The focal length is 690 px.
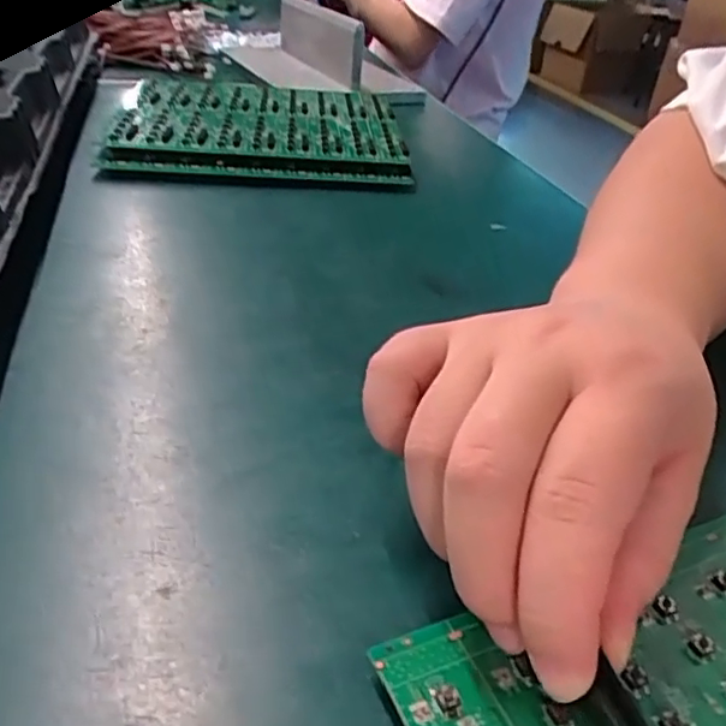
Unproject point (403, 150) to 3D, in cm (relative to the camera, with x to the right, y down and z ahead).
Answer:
(2.6, -13.6, 44.3)

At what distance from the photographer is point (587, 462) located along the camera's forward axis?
0.15 metres

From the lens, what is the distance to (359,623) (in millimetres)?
182

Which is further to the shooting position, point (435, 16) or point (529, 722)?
point (435, 16)

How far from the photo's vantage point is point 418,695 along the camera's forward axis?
15.8 centimetres

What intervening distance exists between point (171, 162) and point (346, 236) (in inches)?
5.13

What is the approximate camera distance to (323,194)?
16.59 inches

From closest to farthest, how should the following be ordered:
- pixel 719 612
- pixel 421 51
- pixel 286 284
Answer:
pixel 719 612 → pixel 286 284 → pixel 421 51

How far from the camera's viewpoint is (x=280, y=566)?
0.19 m

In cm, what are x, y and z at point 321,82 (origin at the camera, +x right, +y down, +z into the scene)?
(-3.9, -26.3, 64.6)

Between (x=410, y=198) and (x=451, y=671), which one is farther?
(x=410, y=198)

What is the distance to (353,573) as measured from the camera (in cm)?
19.5

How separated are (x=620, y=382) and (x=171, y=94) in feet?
1.50

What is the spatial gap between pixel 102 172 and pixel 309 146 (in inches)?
5.06

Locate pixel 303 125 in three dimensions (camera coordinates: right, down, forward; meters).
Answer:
(-0.041, -0.164, 0.477)

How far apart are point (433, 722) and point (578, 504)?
59 millimetres

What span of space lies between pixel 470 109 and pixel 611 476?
1.06 metres

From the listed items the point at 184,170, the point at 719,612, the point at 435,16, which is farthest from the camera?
the point at 435,16

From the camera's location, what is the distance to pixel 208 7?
0.98 m

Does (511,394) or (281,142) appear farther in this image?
(281,142)

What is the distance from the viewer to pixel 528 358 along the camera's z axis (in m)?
0.17

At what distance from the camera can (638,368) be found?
6.40 inches

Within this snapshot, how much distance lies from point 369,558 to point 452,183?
31.5 centimetres
